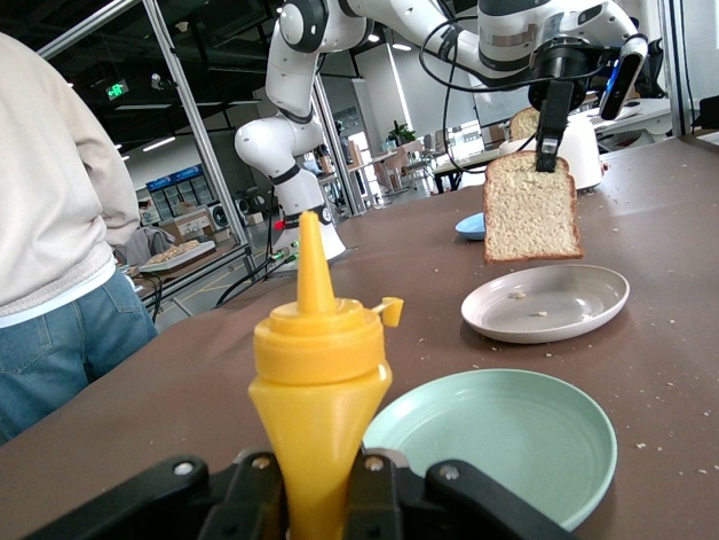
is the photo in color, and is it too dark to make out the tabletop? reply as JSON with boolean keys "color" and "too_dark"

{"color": true, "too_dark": false}

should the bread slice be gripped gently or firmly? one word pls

Gently

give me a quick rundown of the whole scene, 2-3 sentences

A white robot arm is holding a slice of bread above a pale plate on a brown table, while the near gripper holds a yellow squeeze bottle by a green plate. Crumbs are scattered on the tabletop and someone in a light sweatshirt and jeans stands on the left. Behind them is a large indoor space with desks, metal framing and a green exit sign.

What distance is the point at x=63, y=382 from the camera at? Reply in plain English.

98.9 centimetres, roughly.

